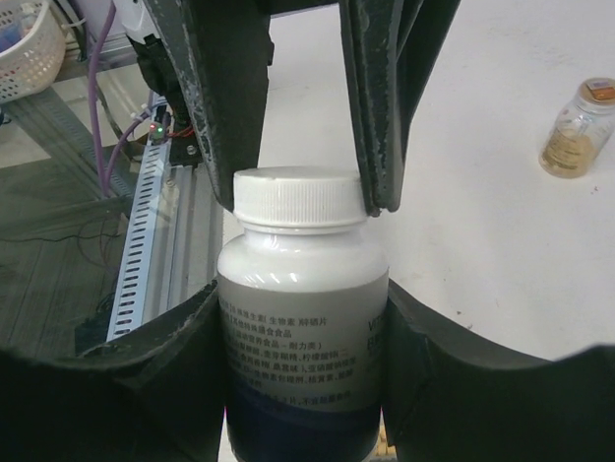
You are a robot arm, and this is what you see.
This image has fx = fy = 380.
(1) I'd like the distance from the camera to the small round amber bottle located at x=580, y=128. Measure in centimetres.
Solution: 36.9
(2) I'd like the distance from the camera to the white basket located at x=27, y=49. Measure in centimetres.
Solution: 63.9
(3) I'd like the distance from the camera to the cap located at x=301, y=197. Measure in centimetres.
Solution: 9.6
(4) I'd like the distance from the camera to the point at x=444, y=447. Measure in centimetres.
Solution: 7.2
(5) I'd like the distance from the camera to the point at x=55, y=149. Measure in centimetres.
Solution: 86.1
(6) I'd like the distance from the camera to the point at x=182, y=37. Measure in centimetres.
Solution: 9.5
